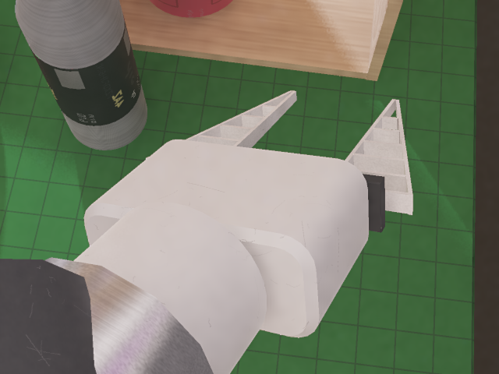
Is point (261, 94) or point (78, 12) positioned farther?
point (261, 94)

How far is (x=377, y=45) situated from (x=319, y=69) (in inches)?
2.26

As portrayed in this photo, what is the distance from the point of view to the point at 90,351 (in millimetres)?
172

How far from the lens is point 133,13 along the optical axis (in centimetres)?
58.1

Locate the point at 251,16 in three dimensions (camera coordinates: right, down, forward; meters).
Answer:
(0.002, -0.134, 0.581)

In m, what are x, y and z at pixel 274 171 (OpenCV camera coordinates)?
(0.009, -0.006, 0.270)

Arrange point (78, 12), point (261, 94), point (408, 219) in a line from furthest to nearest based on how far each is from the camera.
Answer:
point (261, 94) > point (408, 219) > point (78, 12)

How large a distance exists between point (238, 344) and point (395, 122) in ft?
0.524

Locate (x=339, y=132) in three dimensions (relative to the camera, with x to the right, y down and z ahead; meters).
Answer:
(0.068, -0.041, 0.552)

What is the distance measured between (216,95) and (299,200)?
32.5 cm

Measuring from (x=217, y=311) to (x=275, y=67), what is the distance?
1.251ft

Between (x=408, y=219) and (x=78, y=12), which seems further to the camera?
(x=408, y=219)

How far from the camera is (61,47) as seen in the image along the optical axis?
0.418 metres

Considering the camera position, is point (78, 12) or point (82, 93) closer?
point (78, 12)

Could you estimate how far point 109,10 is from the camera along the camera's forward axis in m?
0.421

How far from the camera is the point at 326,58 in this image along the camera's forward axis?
567 mm

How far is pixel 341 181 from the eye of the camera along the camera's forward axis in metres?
0.263

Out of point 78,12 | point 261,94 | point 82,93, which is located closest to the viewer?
point 78,12

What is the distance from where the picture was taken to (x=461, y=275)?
0.511 metres

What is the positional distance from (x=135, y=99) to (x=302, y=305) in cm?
30.5

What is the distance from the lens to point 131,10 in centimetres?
58.2

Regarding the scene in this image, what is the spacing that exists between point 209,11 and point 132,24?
0.061 metres

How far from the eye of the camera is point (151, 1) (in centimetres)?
57.6
